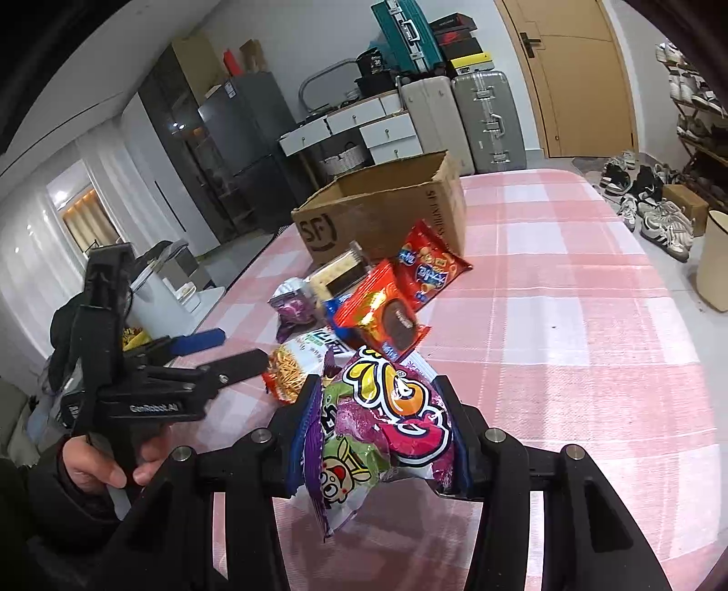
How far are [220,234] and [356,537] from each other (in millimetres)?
3903

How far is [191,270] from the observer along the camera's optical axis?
6.146 ft

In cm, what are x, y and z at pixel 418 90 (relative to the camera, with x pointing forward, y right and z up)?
(148.8, 29.9, 157.0)

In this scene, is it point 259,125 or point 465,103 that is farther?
point 259,125

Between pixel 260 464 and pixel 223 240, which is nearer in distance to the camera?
pixel 260 464

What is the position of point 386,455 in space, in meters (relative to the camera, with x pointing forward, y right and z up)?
(0.087, 0.004, -0.048)

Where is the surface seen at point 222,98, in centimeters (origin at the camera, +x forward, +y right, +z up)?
(174.1, -144.7, 202.7)

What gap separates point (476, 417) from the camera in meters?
0.089

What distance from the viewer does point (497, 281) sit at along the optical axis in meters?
0.308

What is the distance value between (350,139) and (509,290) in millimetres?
2360

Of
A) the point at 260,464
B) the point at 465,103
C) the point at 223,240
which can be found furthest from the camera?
the point at 223,240

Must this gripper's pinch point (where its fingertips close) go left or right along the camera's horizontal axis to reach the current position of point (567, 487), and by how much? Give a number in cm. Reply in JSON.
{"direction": "right", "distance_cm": 5.2}

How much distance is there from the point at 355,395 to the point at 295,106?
10.147 ft

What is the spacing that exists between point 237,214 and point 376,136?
1.997 m

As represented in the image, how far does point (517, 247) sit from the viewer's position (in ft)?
1.112

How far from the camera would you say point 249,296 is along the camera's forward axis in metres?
0.548

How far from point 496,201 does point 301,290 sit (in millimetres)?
382

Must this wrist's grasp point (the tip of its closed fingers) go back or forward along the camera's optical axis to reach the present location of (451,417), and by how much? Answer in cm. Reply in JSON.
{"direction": "back", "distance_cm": 3.9}

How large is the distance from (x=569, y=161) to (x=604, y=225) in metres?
2.369

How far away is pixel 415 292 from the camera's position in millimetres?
312

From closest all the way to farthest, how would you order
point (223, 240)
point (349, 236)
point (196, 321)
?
point (349, 236)
point (196, 321)
point (223, 240)

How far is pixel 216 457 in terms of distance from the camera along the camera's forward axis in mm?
68

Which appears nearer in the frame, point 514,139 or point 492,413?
point 492,413

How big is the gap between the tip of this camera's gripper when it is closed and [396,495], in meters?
0.116

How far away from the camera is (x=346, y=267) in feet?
1.096

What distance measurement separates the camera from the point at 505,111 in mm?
1407

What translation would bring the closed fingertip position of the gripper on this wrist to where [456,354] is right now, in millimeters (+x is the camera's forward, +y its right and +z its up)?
(130, 76, -3)
